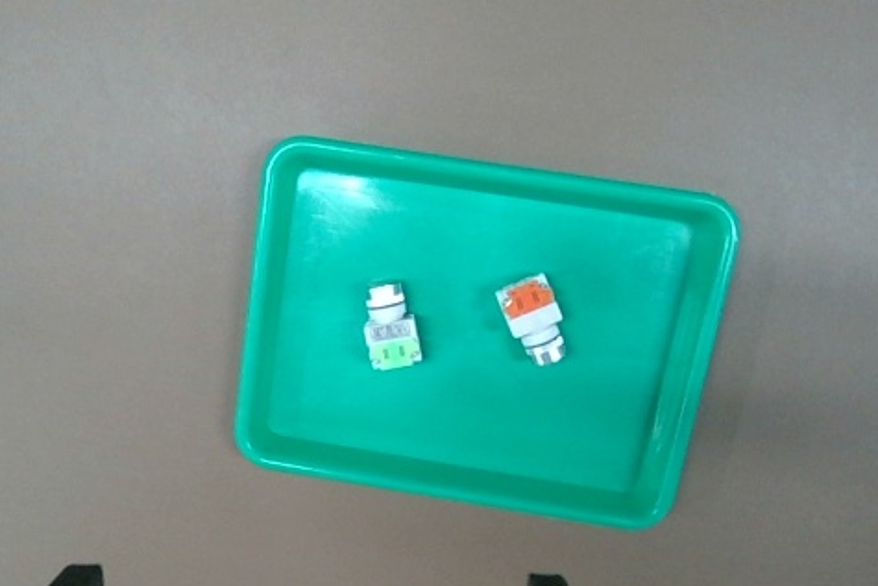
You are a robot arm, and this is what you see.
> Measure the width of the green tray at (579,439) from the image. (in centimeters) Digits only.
33.8
